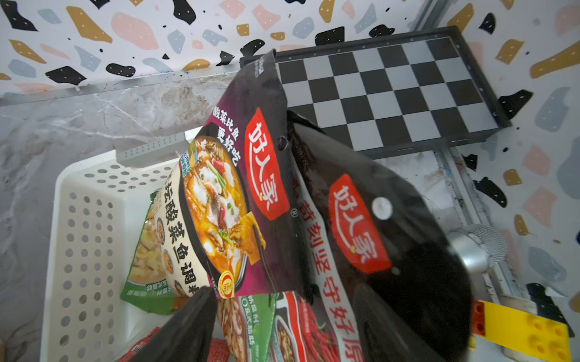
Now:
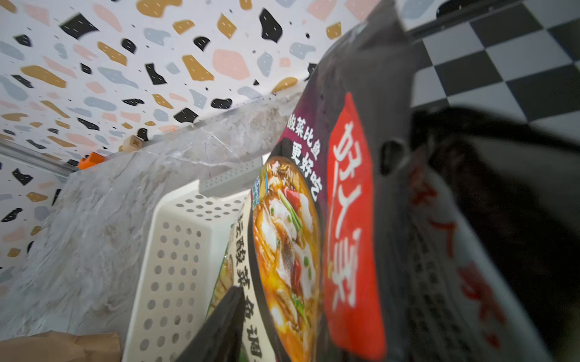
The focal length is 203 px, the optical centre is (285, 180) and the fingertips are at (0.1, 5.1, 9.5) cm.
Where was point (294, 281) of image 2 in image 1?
[220, 221]
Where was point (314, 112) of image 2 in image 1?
[233, 109]
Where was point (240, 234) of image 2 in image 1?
[169, 198]
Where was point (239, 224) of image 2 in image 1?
[167, 190]
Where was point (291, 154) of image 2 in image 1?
[217, 135]
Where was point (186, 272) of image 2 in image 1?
[101, 240]
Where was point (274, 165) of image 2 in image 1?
[202, 142]
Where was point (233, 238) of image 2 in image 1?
[161, 203]
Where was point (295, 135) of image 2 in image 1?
[220, 122]
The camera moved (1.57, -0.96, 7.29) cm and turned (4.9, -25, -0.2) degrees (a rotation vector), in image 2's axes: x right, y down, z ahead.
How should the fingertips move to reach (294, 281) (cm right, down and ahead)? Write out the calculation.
Match in image 1: (220, 221)
Lens distortion: small, but non-square pixels can throw off triangulation
Estimated depth ~ 10.5 cm
Right of the camera ~ 0.5 cm
Down from the camera ~ 4.9 cm
From the fingertips = (right, down, depth) - fingertips = (0.5, 4.9, 10.5) - (0.1, 5.1, 9.5) = (0.4, -0.2, 1.0) cm
Between the fingers? maybe
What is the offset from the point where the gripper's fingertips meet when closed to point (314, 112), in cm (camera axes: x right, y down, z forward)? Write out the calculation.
Match in image 1: (233, 109)
Lens distortion: small, but non-square pixels can throw off triangulation
Estimated depth ~ 10.9 cm
Right of the camera ~ 1.5 cm
Down from the camera ~ -3.4 cm
From the fingertips = (right, down, depth) - fingertips = (1.5, -3.4, 10.9) - (0.1, 5.1, 9.5) = (1.4, -8.5, 1.4) cm
Between the fingers? no
